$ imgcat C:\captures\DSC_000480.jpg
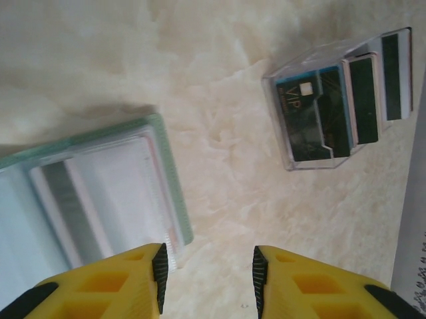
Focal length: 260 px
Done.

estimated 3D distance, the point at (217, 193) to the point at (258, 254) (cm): 14.5
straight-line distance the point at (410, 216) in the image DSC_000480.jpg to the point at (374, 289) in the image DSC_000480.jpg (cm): 66.4
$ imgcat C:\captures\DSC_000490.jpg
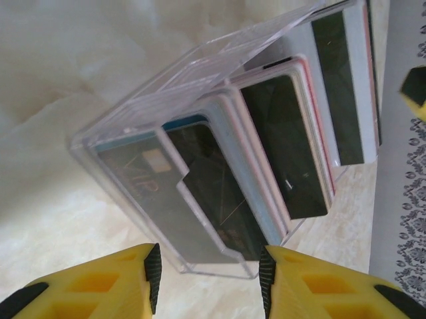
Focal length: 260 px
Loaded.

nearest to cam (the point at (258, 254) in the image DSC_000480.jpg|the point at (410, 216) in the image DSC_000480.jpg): point at (258, 254) in the image DSC_000480.jpg
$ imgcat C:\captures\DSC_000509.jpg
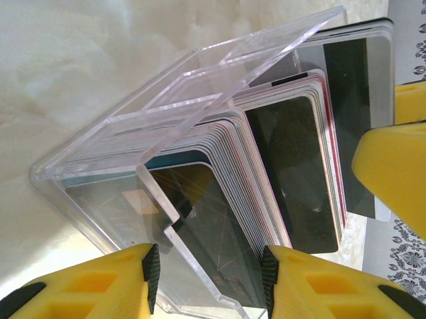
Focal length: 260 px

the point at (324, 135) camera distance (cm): 8.7
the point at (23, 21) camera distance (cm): 8.1
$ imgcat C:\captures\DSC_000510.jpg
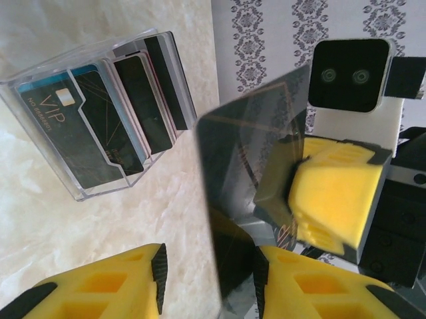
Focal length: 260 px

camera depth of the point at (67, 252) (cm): 21.0
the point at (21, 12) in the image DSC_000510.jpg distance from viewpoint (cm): 18.2
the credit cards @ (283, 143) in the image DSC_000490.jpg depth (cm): 11.5
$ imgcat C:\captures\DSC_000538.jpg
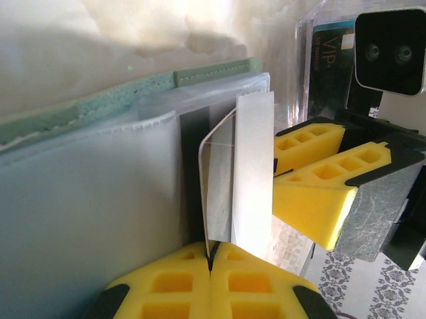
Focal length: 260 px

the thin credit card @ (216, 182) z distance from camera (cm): 9.2
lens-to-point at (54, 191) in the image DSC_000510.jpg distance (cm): 20.1
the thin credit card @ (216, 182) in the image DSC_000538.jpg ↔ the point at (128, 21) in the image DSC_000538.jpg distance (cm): 5.6
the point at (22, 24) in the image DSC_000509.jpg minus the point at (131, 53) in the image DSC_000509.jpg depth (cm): -2.7
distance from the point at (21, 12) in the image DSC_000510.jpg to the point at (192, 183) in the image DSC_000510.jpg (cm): 31.8
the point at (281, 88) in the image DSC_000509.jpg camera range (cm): 8.2
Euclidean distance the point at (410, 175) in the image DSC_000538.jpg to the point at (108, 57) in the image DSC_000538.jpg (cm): 12.7
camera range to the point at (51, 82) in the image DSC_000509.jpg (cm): 8.8
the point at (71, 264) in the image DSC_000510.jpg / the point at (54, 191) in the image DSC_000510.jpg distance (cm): 6.2
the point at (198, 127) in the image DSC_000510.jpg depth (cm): 6.5
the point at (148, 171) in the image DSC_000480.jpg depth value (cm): 16.5
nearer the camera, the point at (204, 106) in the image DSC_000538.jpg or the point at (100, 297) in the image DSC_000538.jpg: point at (100, 297) in the image DSC_000538.jpg
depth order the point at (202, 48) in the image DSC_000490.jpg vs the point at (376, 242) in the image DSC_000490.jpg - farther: point at (376, 242) in the image DSC_000490.jpg
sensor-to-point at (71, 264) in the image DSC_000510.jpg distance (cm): 21.3
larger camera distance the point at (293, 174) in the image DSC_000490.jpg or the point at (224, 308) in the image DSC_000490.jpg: point at (224, 308) in the image DSC_000490.jpg
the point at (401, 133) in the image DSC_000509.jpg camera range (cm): 6.8
